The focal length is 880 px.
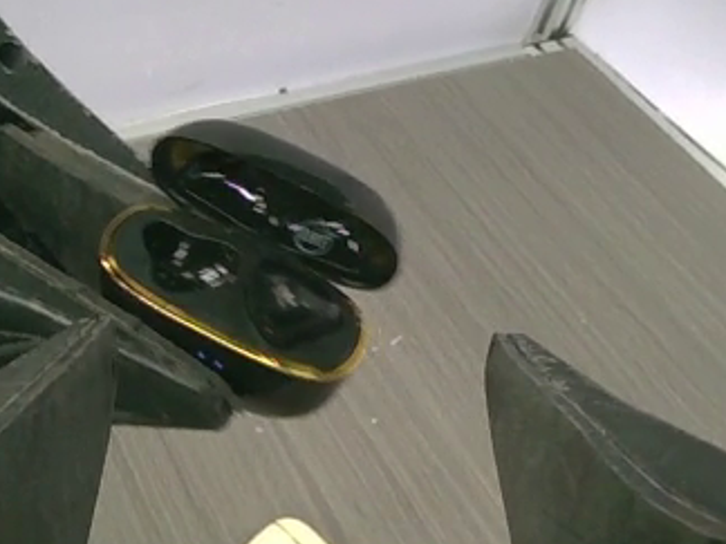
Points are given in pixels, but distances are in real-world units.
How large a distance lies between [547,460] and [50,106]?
0.130 m

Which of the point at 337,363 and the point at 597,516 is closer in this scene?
the point at 597,516

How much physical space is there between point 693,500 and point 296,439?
1.531ft

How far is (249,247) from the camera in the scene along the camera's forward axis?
171mm

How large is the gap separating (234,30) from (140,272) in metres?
0.616

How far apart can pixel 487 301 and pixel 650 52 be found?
0.397 m

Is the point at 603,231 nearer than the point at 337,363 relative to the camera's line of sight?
No

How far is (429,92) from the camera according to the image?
791mm

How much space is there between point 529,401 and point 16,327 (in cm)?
10.4

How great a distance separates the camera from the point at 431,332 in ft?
2.002

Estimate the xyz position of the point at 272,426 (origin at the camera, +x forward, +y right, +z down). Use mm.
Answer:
(536, -56, 94)

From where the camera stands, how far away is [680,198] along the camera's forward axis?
29.95 inches

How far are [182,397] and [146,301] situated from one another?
0.78 inches

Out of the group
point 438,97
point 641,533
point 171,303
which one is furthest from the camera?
point 438,97

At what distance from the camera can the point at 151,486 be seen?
495mm

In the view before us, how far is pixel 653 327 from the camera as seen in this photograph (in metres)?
0.654

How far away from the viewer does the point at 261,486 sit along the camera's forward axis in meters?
0.509

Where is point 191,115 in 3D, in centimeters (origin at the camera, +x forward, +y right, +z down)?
(72.1, -14.3, -13.0)

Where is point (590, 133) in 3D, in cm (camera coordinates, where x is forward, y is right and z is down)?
(79.8, 20.3, -12.5)

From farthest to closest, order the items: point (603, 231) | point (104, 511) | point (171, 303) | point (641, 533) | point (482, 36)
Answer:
point (482, 36) > point (603, 231) > point (104, 511) > point (171, 303) > point (641, 533)

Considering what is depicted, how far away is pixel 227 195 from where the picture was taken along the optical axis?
170 millimetres

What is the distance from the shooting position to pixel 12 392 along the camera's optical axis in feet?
0.354

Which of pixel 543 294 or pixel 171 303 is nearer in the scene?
pixel 171 303
